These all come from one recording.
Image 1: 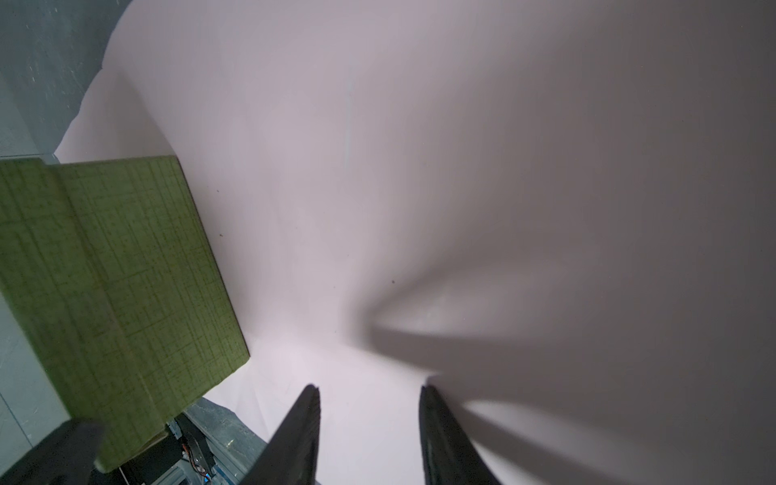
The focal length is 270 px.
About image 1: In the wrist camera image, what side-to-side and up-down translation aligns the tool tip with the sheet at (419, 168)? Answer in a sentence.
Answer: Shift it 1.4 centimetres right and 7.2 centimetres up.
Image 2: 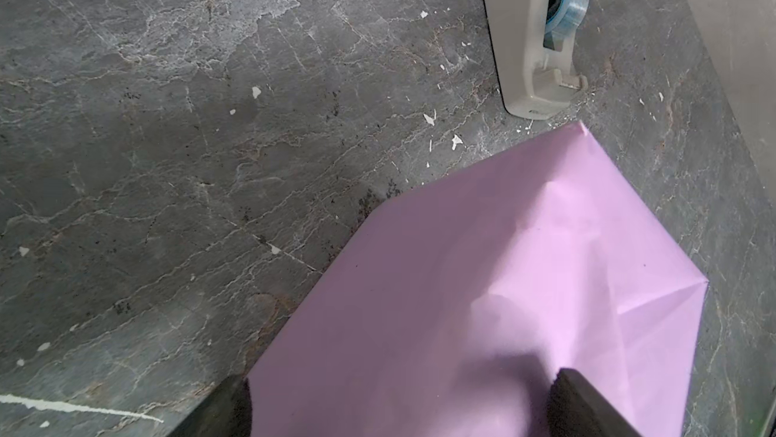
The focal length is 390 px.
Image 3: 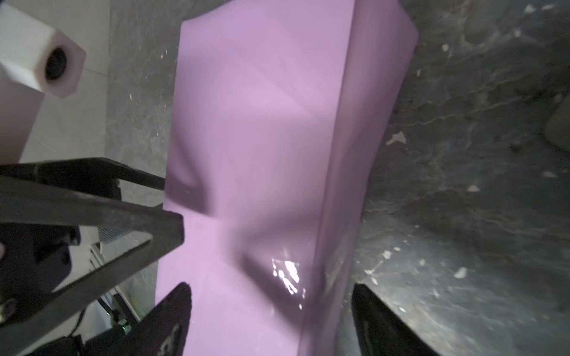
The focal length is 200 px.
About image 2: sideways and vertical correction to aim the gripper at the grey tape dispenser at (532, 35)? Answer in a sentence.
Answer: I'd say 10.0 centimetres right and 4.3 centimetres up.
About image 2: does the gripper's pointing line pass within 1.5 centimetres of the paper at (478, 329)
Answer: No.
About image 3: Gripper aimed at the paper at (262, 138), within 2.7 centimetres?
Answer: No.
